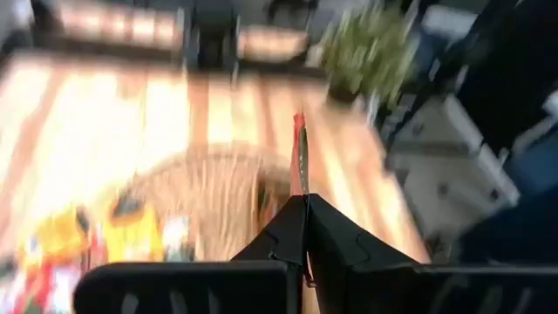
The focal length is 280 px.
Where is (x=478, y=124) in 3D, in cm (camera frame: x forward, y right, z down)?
(199.6, 141.1, -25.3)

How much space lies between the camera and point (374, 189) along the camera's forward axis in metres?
0.543

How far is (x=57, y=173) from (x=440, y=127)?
2.304 meters

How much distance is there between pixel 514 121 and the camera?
5.676 ft

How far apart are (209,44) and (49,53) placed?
303 millimetres

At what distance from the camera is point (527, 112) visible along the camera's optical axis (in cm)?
165.2

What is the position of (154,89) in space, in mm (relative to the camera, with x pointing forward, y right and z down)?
(553, -248, -138)

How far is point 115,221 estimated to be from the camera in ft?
1.247

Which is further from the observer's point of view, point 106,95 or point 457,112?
point 457,112

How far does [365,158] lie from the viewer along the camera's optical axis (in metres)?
0.586

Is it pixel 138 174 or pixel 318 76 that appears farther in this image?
pixel 318 76

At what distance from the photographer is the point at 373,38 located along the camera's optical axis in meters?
0.504

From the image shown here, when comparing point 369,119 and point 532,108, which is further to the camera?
point 532,108

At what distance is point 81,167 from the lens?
42.7 centimetres

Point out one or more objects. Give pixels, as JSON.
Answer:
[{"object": "red sachet", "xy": [299, 143]}]

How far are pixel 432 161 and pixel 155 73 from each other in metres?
1.816

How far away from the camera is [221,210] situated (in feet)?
1.436

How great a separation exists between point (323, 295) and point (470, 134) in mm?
2425
